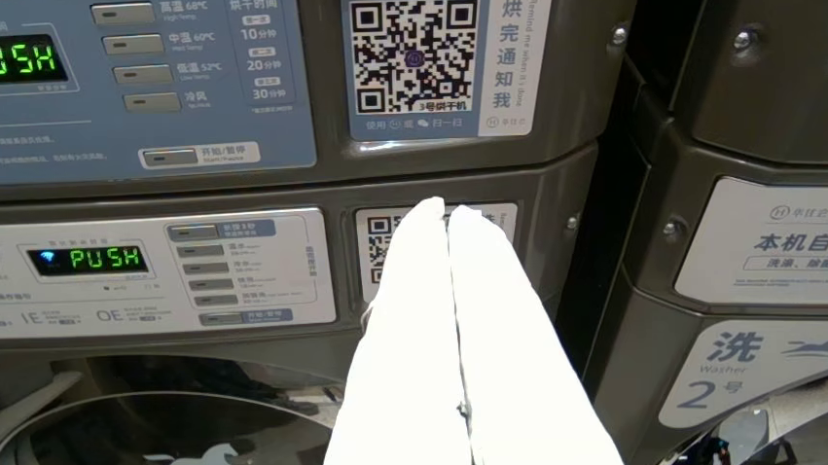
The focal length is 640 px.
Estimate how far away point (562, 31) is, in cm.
31.4
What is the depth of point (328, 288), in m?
0.421
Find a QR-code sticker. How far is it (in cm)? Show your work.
Position in the image: (414, 34)
Edge pixels: (353, 58), (477, 53)
Apparent size = sqrt((477 - 353)^2 + (58 - 53)^2) = 124 px
Physical size ≈ 6.1 cm
Distance from the camera = focal length * physical size / apparent size = 640 * 6.1 / 124 = 31.5 cm
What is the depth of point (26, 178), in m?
0.345
